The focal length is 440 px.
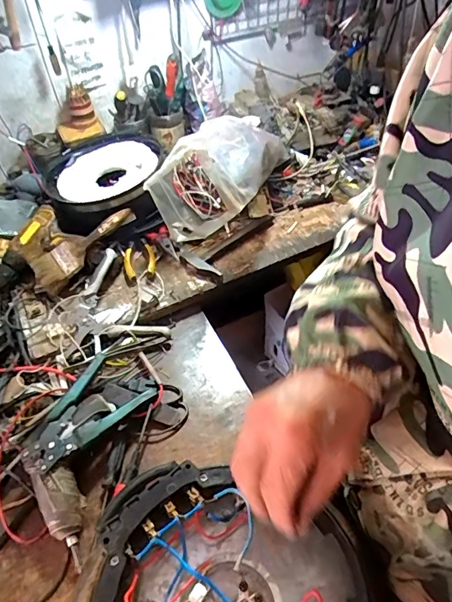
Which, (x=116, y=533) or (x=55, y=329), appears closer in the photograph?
(x=116, y=533)

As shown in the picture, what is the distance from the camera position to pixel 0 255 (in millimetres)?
837

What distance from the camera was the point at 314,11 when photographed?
1154 mm

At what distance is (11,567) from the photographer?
516mm

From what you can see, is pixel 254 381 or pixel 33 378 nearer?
pixel 33 378

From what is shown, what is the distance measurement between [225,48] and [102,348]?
2.886 ft

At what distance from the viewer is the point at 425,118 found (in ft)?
0.908

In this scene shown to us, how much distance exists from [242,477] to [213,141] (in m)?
0.659

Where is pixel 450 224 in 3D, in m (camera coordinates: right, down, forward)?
(0.131, -0.045, 0.258)

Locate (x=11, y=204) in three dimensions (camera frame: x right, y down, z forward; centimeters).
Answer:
(-42.7, -19.3, 88.3)

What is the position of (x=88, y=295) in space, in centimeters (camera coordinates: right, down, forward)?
(-22.8, -0.9, 73.4)

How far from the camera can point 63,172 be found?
93.7 centimetres

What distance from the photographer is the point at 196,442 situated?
61.5 cm

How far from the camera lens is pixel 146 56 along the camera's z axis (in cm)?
109.0

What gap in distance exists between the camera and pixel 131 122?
1094mm

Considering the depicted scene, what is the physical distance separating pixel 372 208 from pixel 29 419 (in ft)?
1.773

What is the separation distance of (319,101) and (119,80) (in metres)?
0.517

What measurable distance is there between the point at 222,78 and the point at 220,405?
0.908 m

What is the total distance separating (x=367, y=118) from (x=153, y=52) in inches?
22.25

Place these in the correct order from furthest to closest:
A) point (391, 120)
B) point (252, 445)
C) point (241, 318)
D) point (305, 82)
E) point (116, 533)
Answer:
1. point (241, 318)
2. point (305, 82)
3. point (391, 120)
4. point (116, 533)
5. point (252, 445)

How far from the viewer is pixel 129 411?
61.3cm

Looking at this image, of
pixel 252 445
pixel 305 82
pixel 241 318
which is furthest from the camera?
pixel 241 318

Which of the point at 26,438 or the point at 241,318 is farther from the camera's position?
the point at 241,318
